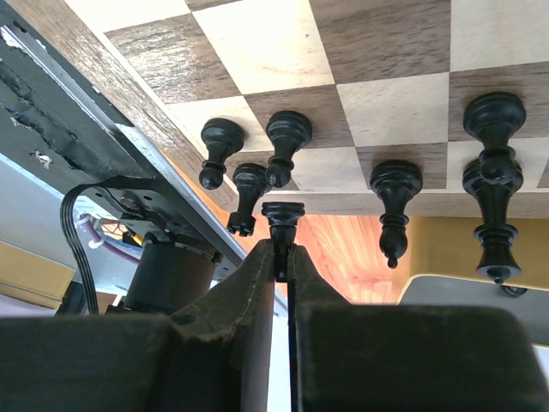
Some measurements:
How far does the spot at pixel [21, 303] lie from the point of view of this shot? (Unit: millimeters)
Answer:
493 mm
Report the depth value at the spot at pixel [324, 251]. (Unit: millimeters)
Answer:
297 mm
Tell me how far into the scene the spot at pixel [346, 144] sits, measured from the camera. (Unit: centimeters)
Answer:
12.9 cm
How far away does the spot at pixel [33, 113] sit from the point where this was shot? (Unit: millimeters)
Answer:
203 mm
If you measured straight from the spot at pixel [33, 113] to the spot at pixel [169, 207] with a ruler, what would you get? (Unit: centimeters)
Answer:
10.0 cm
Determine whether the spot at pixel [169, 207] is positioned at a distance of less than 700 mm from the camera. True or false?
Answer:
True
